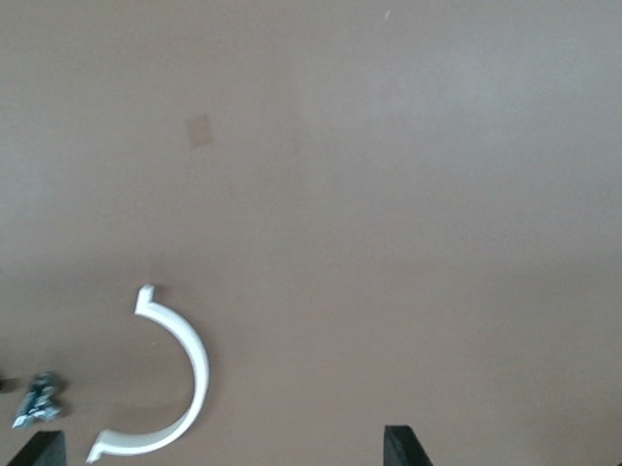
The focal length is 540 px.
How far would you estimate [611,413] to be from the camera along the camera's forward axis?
600 mm

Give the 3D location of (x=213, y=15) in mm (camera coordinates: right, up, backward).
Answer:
(-96, 212, -521)

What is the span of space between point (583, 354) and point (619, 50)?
0.309 metres

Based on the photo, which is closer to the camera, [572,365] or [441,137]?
[441,137]

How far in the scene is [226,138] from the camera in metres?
0.536

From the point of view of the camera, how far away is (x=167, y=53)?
52.2 cm

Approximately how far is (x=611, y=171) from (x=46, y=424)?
64.5cm

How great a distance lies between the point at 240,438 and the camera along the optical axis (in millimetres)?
572

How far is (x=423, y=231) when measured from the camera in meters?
0.562

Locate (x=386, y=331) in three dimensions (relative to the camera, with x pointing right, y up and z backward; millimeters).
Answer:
(77, -103, -571)

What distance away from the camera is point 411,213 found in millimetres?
559

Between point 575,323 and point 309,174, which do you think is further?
point 575,323

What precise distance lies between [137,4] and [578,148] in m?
0.461

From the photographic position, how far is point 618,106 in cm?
56.3

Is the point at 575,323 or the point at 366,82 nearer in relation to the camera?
the point at 366,82

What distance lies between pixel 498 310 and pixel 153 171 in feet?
1.256

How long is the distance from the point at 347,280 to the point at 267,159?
0.148 m

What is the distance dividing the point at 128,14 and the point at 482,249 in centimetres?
42.5

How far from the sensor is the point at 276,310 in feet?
1.835

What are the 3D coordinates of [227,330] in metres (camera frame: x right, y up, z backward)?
(-0.088, -0.102, -0.557)

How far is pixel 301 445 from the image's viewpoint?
57.8 cm
